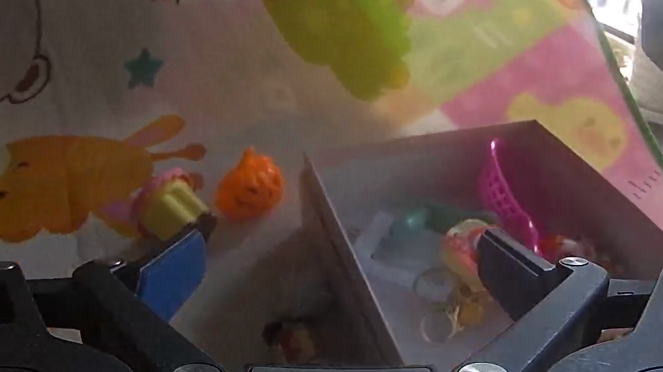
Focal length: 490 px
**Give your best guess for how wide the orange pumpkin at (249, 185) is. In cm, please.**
5.7 cm.

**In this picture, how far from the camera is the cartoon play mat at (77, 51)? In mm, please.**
514 mm.

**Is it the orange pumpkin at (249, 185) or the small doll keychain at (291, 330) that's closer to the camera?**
The small doll keychain.

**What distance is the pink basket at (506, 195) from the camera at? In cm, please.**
32.6 cm.

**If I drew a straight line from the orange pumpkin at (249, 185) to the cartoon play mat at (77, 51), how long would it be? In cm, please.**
32.3 cm.

